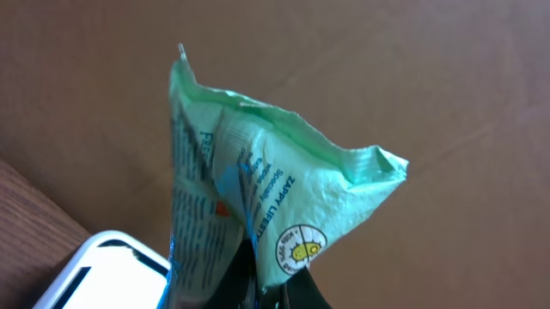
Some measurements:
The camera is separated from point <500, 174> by 26.0 centimeters.
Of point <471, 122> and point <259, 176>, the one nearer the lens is point <259, 176>.
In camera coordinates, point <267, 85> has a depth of 24.3 centimeters.
